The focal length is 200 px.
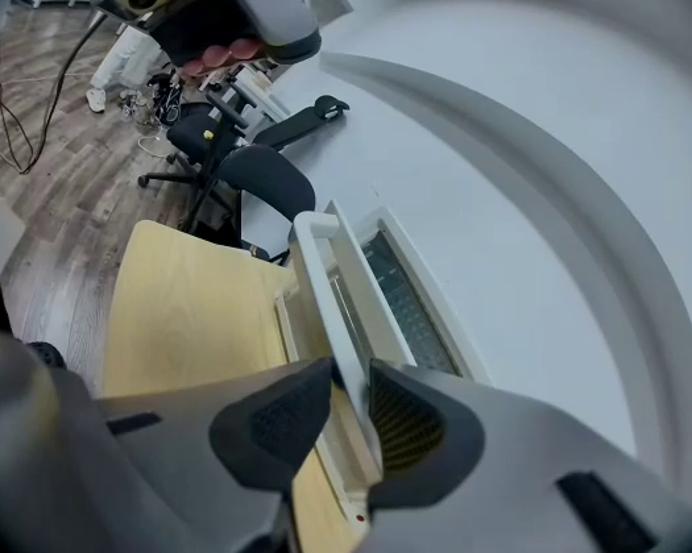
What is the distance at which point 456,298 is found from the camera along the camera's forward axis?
52.6cm

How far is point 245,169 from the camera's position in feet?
2.03

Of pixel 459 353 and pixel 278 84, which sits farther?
pixel 278 84

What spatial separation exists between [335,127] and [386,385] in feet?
4.46

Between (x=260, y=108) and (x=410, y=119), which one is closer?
(x=410, y=119)

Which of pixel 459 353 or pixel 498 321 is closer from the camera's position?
pixel 459 353

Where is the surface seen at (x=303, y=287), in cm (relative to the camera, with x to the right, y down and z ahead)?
(-3.1, 0.8, 14.4)

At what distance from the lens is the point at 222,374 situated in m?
0.23

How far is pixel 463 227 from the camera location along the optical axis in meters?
0.56

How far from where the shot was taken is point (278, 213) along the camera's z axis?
3.649 feet

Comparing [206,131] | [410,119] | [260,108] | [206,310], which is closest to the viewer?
[206,310]

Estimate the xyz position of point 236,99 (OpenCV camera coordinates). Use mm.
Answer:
(-773, -1213, 983)

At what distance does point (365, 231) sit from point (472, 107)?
76.5cm

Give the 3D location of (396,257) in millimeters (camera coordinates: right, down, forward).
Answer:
(67, -25, 261)

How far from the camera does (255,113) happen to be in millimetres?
1763

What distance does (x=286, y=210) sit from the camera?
815 mm

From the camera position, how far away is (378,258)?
1.100ft

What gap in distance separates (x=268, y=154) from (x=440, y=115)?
2.486 feet

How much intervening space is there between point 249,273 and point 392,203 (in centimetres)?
57.0

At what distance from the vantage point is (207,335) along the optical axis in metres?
0.25

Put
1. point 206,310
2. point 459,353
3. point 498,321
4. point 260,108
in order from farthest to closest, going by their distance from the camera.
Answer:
point 260,108 > point 498,321 > point 206,310 > point 459,353

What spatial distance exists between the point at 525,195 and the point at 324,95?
4.102 feet

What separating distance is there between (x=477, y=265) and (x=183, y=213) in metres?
1.53
